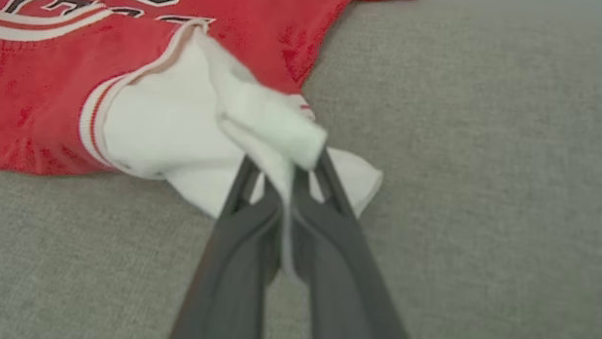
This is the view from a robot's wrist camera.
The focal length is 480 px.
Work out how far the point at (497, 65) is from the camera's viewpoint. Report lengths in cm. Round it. About 26 centimetres.
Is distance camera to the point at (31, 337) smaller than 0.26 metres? yes
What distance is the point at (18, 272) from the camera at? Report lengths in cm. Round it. Maybe 20 centimetres.
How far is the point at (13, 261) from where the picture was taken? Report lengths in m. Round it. Somewhere near 0.20 metres.
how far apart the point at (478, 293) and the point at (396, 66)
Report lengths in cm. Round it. roughly 13 centimetres
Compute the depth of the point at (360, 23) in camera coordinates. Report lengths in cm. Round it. That's 28 centimetres.
